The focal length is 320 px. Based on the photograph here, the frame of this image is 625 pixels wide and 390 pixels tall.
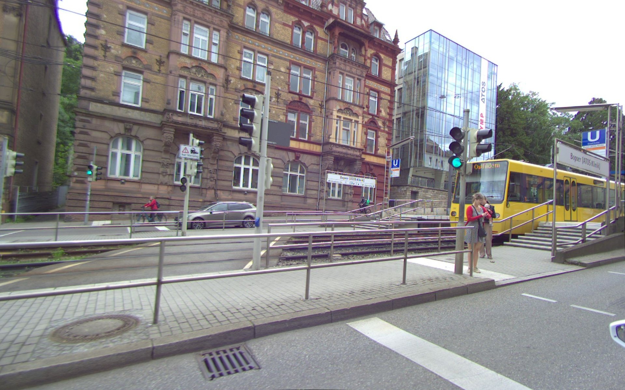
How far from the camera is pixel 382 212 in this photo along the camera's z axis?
2073cm

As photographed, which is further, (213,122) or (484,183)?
(213,122)

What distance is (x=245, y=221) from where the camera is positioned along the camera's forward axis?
17.6 m

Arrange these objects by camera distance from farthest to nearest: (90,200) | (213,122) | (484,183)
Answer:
(213,122) → (90,200) → (484,183)

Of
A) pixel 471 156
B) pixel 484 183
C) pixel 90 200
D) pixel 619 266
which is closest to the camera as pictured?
pixel 471 156

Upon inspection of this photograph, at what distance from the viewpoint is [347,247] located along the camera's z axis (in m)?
10.7

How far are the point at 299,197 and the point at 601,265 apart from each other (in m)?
20.8

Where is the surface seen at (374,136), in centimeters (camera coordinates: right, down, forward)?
(587, -573, 3137)

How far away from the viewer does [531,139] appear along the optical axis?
4282 centimetres

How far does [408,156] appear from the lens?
120 feet

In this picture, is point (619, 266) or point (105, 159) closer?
point (619, 266)

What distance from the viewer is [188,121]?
2108 centimetres

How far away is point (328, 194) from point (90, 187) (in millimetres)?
17514

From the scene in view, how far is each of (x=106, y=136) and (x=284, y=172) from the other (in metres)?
14.6

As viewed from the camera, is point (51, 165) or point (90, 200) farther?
point (51, 165)

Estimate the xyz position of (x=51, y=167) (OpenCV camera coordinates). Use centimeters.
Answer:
(-2441, -262, 2973)

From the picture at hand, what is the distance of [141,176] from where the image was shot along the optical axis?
2057 centimetres

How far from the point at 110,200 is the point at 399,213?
58.8 ft

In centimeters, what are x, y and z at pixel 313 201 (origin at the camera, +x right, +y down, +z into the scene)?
(-9, 30, 2753)

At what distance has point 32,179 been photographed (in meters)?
23.7

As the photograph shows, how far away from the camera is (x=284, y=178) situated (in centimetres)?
2638

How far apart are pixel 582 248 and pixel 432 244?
4152mm

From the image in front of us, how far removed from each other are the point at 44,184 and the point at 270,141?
99.0 feet
